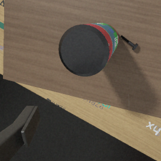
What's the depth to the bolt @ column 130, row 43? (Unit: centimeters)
28.9 cm.
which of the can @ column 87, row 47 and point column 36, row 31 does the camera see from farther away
Point column 36, row 31.
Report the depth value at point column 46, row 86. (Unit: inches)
14.3 in.
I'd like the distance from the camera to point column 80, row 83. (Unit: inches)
13.5 in.
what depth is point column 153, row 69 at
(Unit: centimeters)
30.0 cm.
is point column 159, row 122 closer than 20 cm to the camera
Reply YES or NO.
NO.
